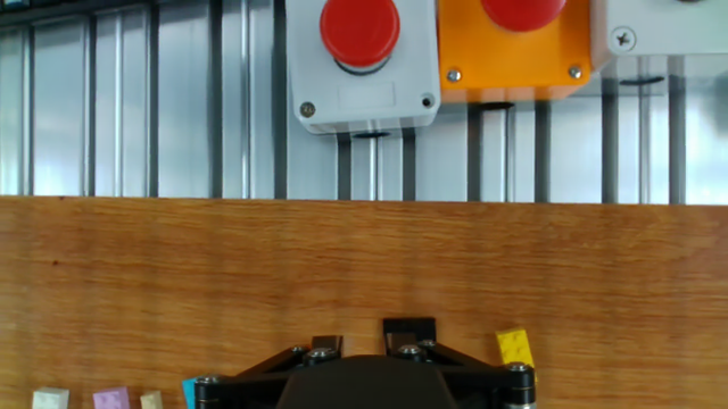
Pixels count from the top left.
Question: At what distance from the camera does the orange box at <518, 63> appear?
a. 52.1 cm
b. 12.0 cm
c. 25.0 cm
Answer: c.

Question: The point at <476, 66> is how far from the camera?
a. 9.3 cm
b. 15.3 cm
c. 25.1 cm
d. 41.2 cm
Answer: c.

Question: I want to know how far the red button at <358, 32> is from the camera.
a. 34.4 cm
b. 22.0 cm
Answer: b.

Question: Give me the depth of the point at <174, 230>.
a. 53.0 cm
b. 87.6 cm
c. 32.0 cm
Answer: c.

Question: Say the depth of the point at <416, 116>.
a. 51.7 cm
b. 12.3 cm
c. 25.2 cm
Answer: c.

Question: Tell me how far into the scene the point at <253, 67> sits, measured from the camera.
a. 21.6 cm
b. 14.6 cm
c. 32.0 cm
d. 47.5 cm
Answer: c.

Question: Compute the depth of the point at <135, 217> in camera coordinates.
a. 32.1 cm
b. 16.6 cm
Answer: a.

